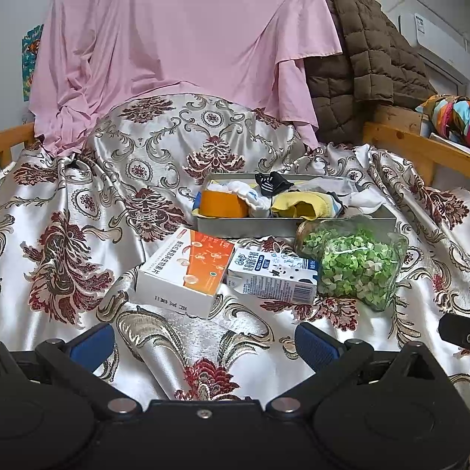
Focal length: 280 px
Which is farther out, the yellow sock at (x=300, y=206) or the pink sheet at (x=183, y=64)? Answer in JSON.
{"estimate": "pink sheet"}
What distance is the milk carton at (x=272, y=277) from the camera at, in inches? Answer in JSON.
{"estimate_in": 13}
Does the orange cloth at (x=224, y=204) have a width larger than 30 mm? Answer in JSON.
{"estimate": true}
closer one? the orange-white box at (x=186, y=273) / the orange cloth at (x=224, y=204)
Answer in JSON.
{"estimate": "orange-white box"}
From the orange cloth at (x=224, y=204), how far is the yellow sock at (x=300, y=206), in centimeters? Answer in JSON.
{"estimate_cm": 12}
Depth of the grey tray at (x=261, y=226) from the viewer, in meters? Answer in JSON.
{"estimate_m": 0.43}
